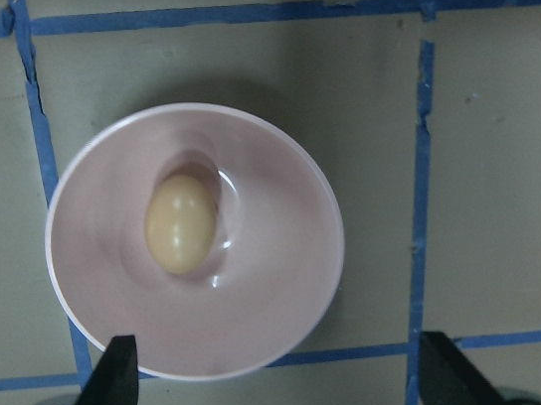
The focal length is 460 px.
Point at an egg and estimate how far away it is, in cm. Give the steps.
Pixel: (181, 209)
Opposite edges: (177, 273), (183, 175)
Apparent span = sqrt((183 - 177)^2 + (273 - 175)^2) = 98 px
Physical span ≈ 5.7 cm
Distance = focal length * physical span / apparent span = 460 * 5.7 / 98 = 26.8 cm
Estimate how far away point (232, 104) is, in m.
0.285
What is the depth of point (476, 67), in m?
0.288
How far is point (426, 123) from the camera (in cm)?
29.6
